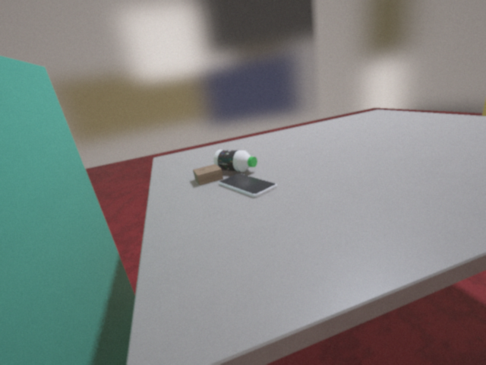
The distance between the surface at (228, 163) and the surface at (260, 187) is 17.0 cm.
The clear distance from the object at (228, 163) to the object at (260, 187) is 1.6 cm.
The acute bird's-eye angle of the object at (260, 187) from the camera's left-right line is 51°.
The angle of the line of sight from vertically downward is 69°.
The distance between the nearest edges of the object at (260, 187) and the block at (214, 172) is 2.0 cm.
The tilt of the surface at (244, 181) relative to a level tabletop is 0°.
